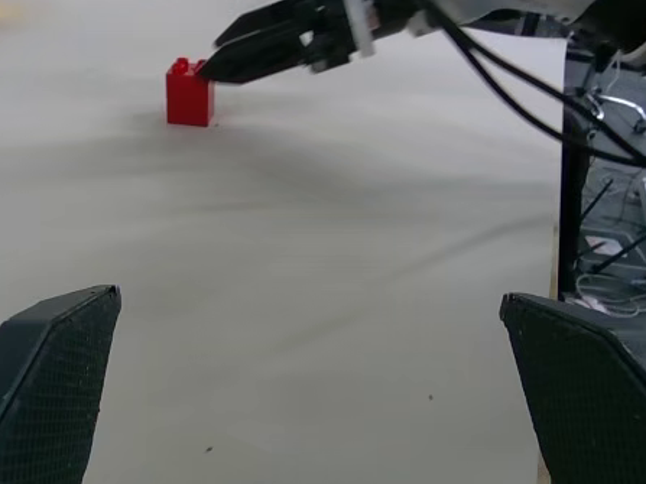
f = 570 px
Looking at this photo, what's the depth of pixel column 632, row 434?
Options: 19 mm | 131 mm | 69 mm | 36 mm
69 mm
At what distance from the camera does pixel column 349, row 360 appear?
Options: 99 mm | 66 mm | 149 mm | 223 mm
223 mm
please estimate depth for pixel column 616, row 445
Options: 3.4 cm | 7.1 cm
7.1 cm
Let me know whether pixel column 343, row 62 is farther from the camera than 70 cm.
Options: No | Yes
No
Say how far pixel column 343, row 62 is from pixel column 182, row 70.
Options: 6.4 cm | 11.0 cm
11.0 cm
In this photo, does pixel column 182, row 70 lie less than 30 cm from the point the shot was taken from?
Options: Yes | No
No
